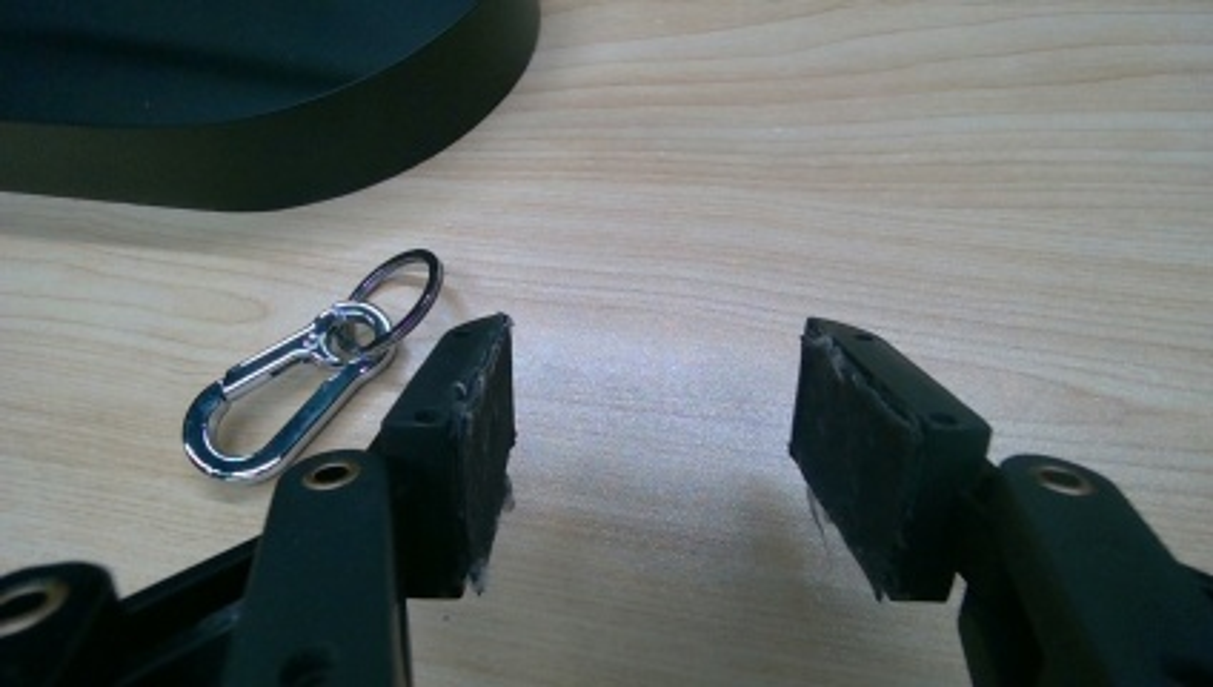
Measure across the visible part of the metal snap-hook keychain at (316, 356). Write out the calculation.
True size ≈ 6.7 cm
Opposite edges: (204, 469), (422, 250)
Apparent size = sqrt((422 - 204)^2 + (469 - 250)^2) = 309 px
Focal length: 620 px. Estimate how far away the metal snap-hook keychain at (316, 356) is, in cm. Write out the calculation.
Depth = focal length * true size / apparent size = 620 * 6.7 / 309 = 13.4 cm
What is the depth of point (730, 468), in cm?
12.2
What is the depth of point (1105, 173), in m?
0.15
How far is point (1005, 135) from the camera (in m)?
0.16
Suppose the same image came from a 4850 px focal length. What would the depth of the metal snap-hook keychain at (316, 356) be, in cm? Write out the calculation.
Depth = focal length * true size / apparent size = 4850 * 6.7 / 309 = 105.2 cm
